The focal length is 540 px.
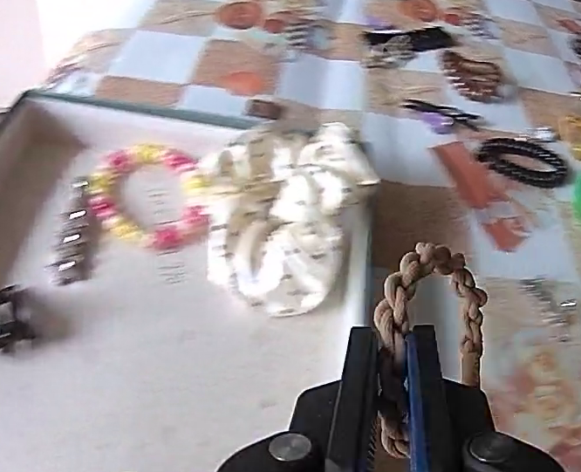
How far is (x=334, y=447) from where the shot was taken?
80mm

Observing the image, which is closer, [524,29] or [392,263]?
[392,263]

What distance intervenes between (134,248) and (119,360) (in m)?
0.063

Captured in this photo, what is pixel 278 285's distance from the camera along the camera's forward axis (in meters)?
0.247

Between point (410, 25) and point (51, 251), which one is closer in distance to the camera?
point (51, 251)

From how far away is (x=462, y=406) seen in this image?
8.8 cm

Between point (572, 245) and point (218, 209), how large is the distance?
8.25 inches

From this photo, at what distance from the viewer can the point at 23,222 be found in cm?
27.1

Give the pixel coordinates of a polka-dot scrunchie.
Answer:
[284, 219]

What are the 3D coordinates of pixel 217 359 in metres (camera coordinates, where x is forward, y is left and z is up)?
(0.234, 0.033, -0.055)

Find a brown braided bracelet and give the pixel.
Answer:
(433, 297)

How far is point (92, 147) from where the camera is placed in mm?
311

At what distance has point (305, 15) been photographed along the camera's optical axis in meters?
0.451

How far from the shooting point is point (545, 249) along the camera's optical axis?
29.2 centimetres

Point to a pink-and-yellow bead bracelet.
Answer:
[145,201]

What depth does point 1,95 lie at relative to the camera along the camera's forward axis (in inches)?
42.19

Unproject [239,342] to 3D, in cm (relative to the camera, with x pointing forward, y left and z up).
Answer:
(24.1, 2.4, -4.8)

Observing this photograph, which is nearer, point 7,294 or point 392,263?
point 7,294

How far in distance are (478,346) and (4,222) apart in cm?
25.2

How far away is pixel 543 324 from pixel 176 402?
18.7 cm
